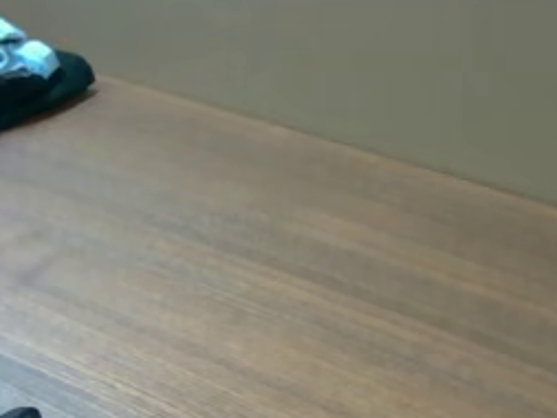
- Range to the surface at (503, 392) in meters?
= 0.380
- the surface at (500, 69) further than 1 m from cam
= no
- Which is closer to where the photo was taken from, the surface at (234, 137) or the surface at (459, 31)?
= surface at (459, 31)
- Guess how far the surface at (133, 251) is from the lens. [meters]
= 0.494
- Let me know the depth of the surface at (401, 196). [meters]
= 0.589
- What's the distance from my viewpoint to the surface at (547, 388) in meters?
= 0.384
